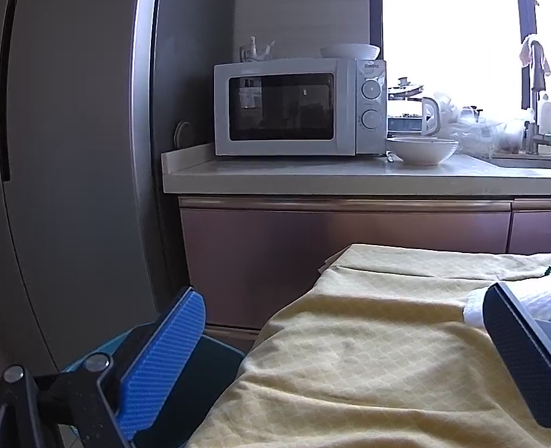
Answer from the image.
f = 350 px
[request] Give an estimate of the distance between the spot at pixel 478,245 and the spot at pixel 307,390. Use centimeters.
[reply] about 57.2 cm
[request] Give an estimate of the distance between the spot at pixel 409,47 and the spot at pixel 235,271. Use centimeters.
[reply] about 105.9 cm
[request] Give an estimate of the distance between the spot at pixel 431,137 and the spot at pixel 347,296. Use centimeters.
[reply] about 89.2 cm
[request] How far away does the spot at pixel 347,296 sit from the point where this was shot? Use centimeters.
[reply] about 35.5 cm
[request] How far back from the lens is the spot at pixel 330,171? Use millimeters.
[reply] about 698 mm
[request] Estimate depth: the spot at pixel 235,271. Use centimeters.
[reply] about 77.2 cm
